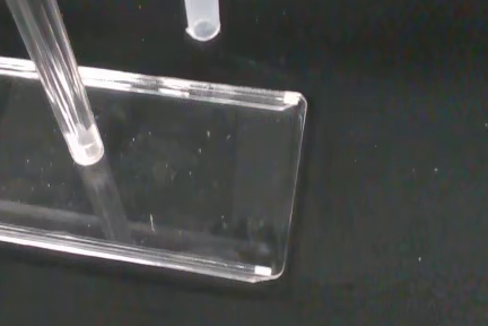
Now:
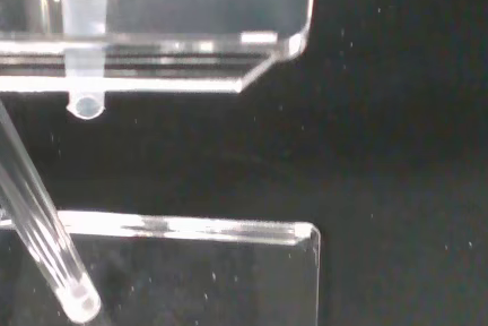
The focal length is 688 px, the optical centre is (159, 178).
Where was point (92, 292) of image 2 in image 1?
[97, 139]
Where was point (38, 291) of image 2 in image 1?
[46, 135]
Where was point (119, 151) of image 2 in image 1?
[125, 9]
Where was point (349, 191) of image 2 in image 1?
[338, 66]
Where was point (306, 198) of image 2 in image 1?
[298, 69]
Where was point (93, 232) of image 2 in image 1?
[98, 85]
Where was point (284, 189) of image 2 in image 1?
[278, 59]
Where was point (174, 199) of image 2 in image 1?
[175, 61]
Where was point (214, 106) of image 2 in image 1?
out of view
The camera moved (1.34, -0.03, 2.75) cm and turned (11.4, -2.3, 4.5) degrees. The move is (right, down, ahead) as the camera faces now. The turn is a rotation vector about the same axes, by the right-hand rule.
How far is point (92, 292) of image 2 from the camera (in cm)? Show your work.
In image 1: (97, 139)
Lens distortion: small
Corrected for the turn = (97, 139) rotated by (-11.4, 2.3, -4.5) degrees = (127, 280)
Disparity in x = 127 - 92 = 35 px
Pixels from centre = 127 - 159 = -32 px
Depth = (focal length · move right - pixels from centre · move ahead) / disparity = (688 · 1.34 - (-32) · 2.75) / 35 = (921.92 - (-88)) / 35 = 1009.92 / 35 = 28.9 cm
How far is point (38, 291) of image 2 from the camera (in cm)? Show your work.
In image 1: (46, 135)
Lens distortion: small
Corrected for the turn = (46, 135) rotated by (-11.4, 2.3, -4.5) degrees = (76, 280)
Disparity in x = 76 - 38 = 38 px
Pixels from centre = 76 - 159 = -83 px
Depth = (focal length · move right - pixels from centre · move ahead) / disparity = (688 · 1.34 - (-83) · 2.75) / 38 = (921.92 - (-228.25)) / 38 = 1150.17 / 38 = 30.3 cm
